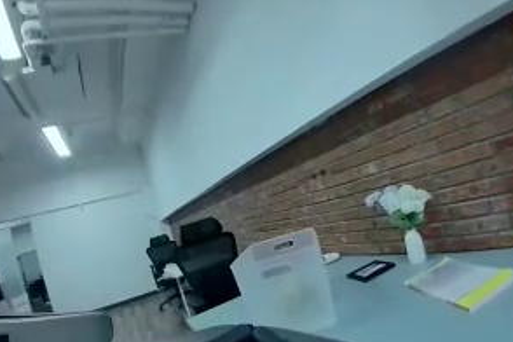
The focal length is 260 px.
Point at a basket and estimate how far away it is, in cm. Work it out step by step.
Location: (285, 280)
Edges: (244, 298), (326, 275)
Size in pixels = sqrt((326 - 244)^2 + (298 - 275)^2) = 85 px
True size: about 22.6 cm
Depth = focal length * true size / size in pixels = 260 * 22.6 / 85 = 69.1 cm
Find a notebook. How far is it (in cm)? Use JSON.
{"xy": [463, 283], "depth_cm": 55.5}
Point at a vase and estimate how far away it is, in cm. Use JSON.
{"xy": [414, 245], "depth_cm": 84.7}
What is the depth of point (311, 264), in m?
0.64
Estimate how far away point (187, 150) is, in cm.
260.5
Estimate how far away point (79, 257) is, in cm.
396.2
